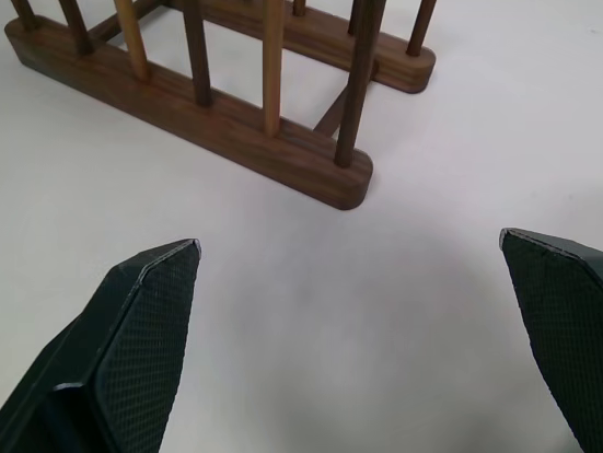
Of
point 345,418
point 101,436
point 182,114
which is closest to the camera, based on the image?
point 101,436

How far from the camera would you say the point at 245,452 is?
0.139 metres

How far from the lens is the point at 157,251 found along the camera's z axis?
0.290 ft

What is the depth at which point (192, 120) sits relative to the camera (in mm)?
205

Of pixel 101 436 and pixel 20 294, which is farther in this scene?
pixel 20 294

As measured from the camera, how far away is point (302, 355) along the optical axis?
0.159m

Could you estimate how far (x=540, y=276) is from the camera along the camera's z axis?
0.283 feet

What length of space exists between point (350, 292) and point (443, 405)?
5.3 centimetres

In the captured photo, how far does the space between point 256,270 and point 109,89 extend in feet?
0.411

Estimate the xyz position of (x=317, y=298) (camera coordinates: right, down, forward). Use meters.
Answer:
(0.007, 0.029, 0.173)

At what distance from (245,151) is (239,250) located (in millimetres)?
47

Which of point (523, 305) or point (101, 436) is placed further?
point (523, 305)

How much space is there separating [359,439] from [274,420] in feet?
0.096

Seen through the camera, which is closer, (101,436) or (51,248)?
(101,436)

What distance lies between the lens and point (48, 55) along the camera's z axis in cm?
22.5

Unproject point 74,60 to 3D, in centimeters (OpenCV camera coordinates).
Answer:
(-11.6, -8.5, 22.1)

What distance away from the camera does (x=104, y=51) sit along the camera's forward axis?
22.6 centimetres

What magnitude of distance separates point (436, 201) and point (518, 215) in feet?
0.128

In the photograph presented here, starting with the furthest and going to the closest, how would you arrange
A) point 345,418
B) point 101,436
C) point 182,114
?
1. point 182,114
2. point 345,418
3. point 101,436

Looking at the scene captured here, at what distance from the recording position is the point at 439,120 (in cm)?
24.5

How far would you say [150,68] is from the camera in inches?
8.58

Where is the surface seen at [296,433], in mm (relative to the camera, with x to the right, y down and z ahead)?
(-2, 69, 143)

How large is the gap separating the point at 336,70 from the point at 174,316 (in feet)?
0.706
